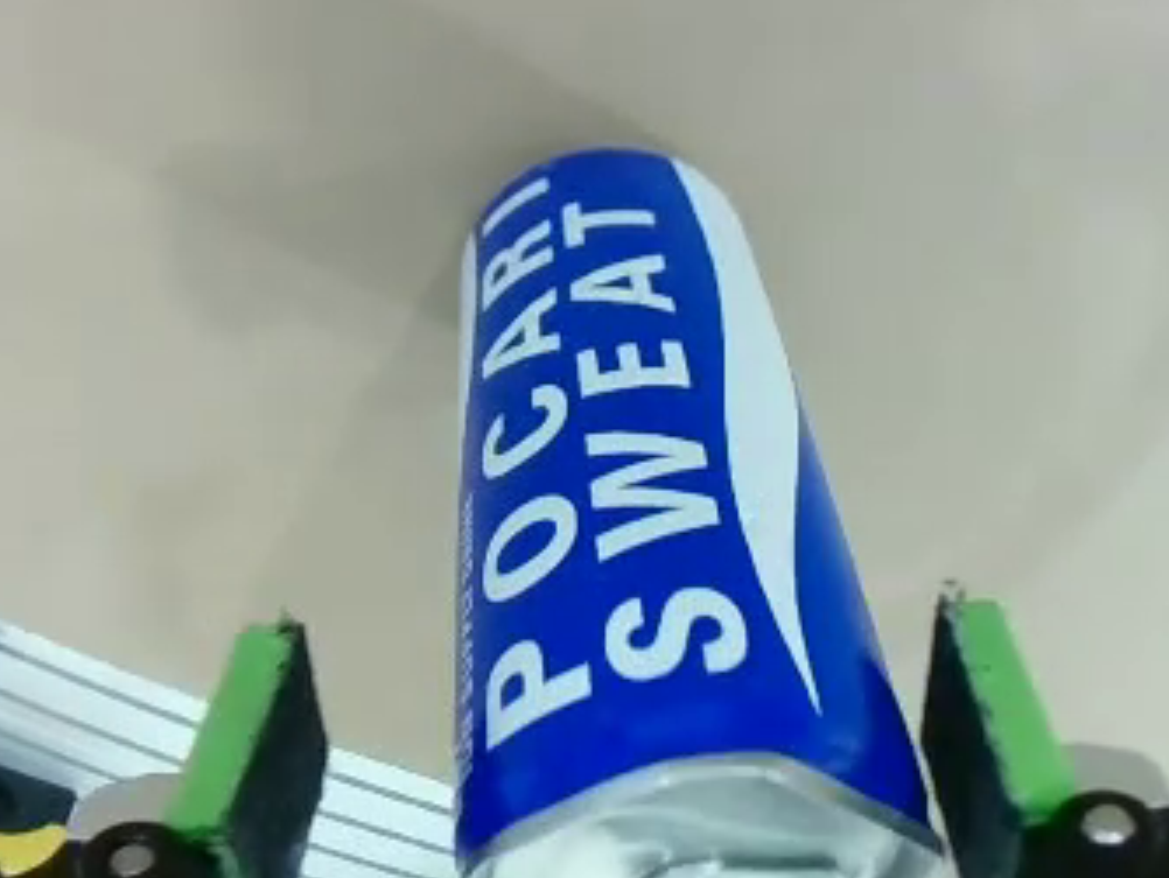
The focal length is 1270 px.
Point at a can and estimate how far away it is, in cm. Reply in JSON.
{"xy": [638, 522], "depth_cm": 12.5}
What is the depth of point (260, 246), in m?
0.213
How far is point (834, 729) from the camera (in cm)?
11.4
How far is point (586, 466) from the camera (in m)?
0.133
